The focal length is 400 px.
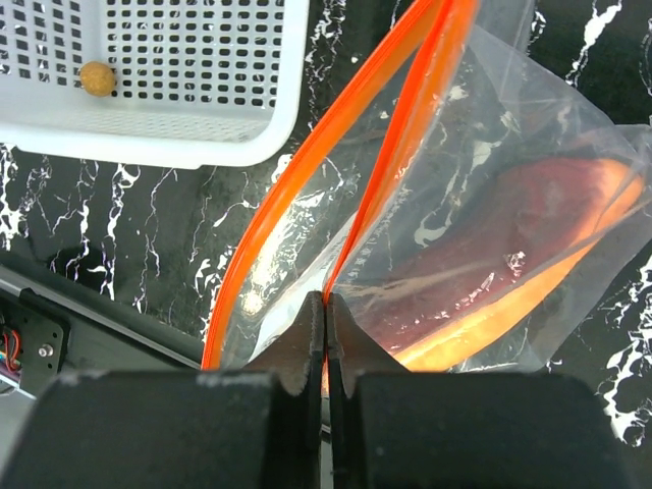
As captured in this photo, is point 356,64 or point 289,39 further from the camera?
point 356,64

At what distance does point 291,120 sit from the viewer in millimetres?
226

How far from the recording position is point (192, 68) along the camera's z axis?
33.7cm

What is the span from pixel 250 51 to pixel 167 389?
0.340 m

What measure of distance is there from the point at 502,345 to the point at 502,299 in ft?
0.187

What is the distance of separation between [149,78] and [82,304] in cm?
24.6

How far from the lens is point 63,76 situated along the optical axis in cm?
33.7

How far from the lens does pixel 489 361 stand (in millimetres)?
334

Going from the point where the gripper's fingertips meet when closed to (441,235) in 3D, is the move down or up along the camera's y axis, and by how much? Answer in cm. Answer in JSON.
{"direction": "up", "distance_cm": 3.0}

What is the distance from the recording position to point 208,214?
36.6 centimetres

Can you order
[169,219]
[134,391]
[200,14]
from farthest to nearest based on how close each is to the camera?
[169,219], [200,14], [134,391]

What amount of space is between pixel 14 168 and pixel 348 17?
0.369m

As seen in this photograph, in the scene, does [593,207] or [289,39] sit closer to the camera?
[289,39]

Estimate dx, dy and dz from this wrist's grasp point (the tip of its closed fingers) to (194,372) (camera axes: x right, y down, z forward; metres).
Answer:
(-0.010, -0.009, -0.114)

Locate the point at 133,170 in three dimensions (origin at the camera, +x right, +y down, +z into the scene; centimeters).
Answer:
(-18.6, -7.4, 37.5)

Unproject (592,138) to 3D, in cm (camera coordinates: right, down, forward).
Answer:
(18.7, -7.9, 28.1)

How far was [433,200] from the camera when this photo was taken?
31.5cm

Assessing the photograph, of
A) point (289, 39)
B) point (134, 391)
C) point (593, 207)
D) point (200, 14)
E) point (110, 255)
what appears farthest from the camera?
point (110, 255)

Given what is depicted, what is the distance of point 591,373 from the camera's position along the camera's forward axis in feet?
1.025

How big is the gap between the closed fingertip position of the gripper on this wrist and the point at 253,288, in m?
0.231

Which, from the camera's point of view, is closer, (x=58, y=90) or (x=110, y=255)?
(x=58, y=90)

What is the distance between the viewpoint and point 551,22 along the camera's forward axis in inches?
10.80

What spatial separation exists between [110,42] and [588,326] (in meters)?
0.467

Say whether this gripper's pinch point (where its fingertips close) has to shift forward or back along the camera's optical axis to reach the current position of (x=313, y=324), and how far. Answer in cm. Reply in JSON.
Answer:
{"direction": "back", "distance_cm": 4.0}

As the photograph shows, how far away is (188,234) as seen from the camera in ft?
1.230

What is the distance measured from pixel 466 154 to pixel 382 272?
0.369 feet

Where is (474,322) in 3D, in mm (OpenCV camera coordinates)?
(107, 54, 294)
